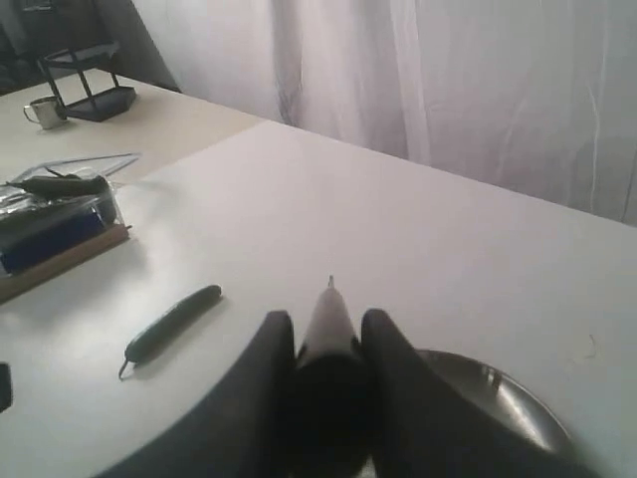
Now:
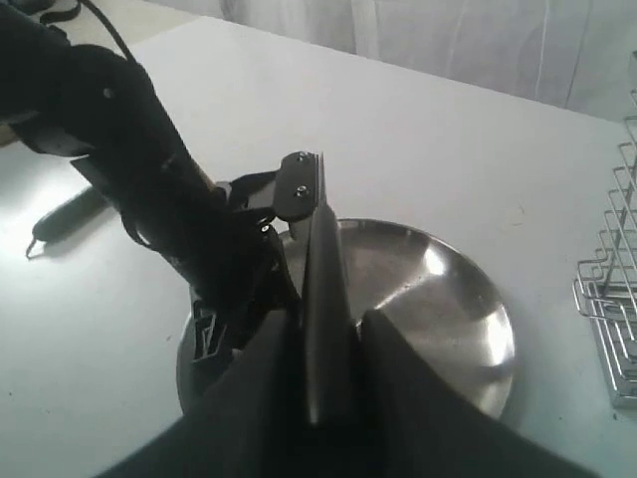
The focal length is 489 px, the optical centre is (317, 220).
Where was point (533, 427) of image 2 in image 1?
out of view
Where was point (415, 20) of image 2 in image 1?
[465, 129]
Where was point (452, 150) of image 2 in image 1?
[511, 265]
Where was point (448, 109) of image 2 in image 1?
[503, 218]
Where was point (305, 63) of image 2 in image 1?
[360, 168]
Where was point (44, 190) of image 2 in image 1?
[131, 306]
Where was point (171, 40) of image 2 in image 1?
[237, 145]
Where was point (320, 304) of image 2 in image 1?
on the gripper
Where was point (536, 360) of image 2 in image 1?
out of view
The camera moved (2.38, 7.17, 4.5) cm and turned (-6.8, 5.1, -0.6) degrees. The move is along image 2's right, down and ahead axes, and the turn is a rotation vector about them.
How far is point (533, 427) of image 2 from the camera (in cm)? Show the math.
Match in image 1: out of view, so can't triangulate
Depth by eye ≈ 34.0 cm
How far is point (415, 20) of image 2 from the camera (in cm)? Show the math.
Match in image 1: (465, 129)
Lens distortion: small
Without the rotation = (465, 129) rotated by (6.8, -5.1, 0.6) degrees = (423, 71)
Disparity in y = 71 − 20 = 51 px
Pixels from centre = 71 − 220 = -149 px
Depth = (focal length × move down − pixels from centre × move ahead) / disparity = (489 × 7.17 − (-149) × 4.5) / 51 = (3506.13 − (-670.5)) / 51 = 4176.63 / 51 = 81.9 cm
